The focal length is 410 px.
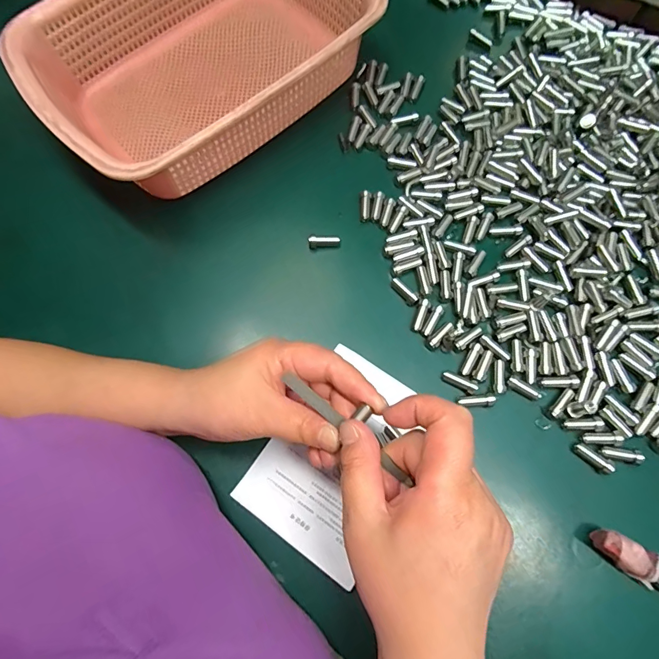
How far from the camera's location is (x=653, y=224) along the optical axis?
0.350 meters

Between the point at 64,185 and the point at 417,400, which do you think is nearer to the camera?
the point at 417,400

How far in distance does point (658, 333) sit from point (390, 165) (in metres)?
0.264

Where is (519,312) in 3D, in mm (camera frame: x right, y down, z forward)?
(155, -14, 333)

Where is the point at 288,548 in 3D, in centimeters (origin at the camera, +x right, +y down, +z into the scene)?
(-2.8, 15.2, 28.3)

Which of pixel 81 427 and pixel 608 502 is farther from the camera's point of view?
pixel 608 502

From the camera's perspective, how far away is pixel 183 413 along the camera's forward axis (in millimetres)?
244

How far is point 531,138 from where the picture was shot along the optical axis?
384 mm

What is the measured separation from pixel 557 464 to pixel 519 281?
0.479ft

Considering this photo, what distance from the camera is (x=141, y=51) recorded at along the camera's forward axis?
0.423 m

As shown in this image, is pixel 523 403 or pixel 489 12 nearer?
pixel 523 403

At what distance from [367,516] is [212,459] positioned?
0.148 m

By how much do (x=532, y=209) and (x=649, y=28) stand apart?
26.3 cm

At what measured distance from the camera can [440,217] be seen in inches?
14.17

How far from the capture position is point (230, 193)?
372mm

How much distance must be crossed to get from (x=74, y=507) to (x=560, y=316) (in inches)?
13.80

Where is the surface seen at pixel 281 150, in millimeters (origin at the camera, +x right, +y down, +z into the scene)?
(-46, -173, 393)

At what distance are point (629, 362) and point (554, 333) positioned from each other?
6.0 cm

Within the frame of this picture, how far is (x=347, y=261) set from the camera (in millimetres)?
357

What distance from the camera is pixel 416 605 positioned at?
0.177 metres

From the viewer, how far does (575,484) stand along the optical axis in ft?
0.977

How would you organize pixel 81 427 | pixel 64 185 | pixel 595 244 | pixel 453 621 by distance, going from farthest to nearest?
1. pixel 64 185
2. pixel 595 244
3. pixel 81 427
4. pixel 453 621

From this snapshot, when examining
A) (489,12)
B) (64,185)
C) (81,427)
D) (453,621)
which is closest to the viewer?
(453,621)
